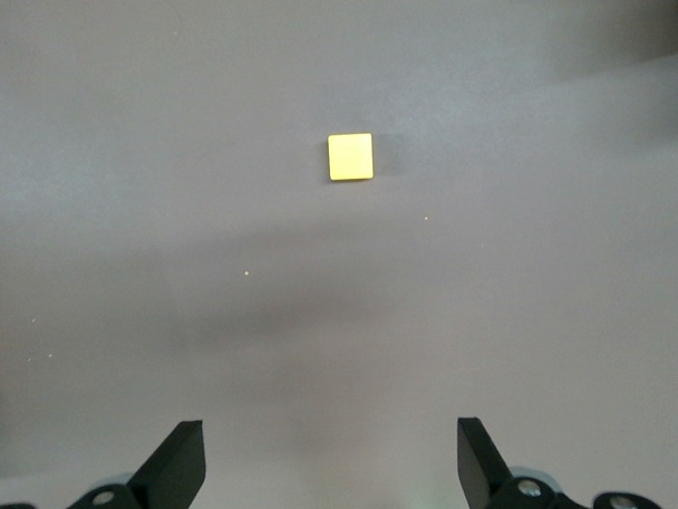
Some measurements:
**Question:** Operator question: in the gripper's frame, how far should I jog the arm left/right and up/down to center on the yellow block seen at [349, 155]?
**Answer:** Right: 0.3 centimeters and up: 15.0 centimeters.

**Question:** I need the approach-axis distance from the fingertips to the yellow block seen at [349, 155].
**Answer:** 34.7 centimeters.

